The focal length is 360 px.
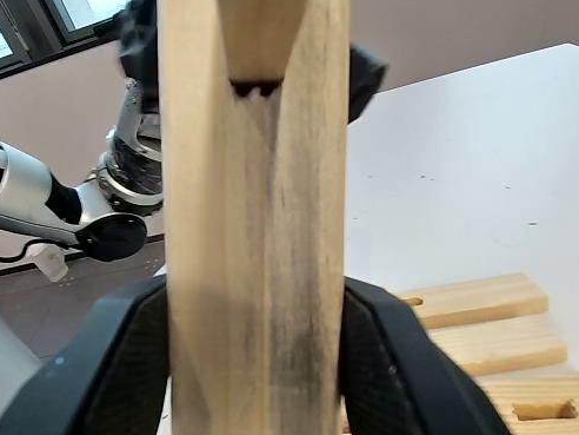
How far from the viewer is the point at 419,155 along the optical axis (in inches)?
22.30

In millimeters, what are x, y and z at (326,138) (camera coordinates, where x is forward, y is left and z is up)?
(82, -8, 17)

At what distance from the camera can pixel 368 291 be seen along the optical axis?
0.269 feet

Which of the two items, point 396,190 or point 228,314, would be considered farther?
point 396,190

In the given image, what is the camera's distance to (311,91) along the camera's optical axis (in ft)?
0.27

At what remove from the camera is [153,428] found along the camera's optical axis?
74mm

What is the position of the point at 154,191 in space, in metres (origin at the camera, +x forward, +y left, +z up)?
(0.364, 0.138, 0.026)

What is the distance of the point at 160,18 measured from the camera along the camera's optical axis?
0.09 metres

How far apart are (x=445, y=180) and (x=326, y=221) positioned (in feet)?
1.52

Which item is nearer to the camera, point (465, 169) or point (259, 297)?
point (259, 297)

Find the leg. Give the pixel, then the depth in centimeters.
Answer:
[251, 249], 8.1 centimeters

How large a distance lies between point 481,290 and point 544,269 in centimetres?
8.0

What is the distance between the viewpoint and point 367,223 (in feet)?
1.51

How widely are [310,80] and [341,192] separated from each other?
0.03 m

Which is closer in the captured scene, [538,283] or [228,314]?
[228,314]

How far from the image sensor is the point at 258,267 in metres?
0.08

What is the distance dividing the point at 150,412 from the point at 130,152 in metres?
0.29

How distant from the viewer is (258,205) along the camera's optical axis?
8.2 cm
